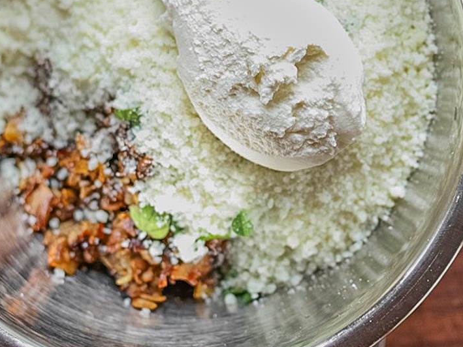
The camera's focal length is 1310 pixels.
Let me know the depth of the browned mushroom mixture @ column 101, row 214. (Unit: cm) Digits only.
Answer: 46.6
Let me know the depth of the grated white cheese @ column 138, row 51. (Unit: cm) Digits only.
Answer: 45.3
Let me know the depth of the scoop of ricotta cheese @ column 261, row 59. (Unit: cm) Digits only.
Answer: 42.8
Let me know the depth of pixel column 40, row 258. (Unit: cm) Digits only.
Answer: 46.8
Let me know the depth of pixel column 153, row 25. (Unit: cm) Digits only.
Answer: 45.5
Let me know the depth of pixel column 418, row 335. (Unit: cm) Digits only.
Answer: 50.9
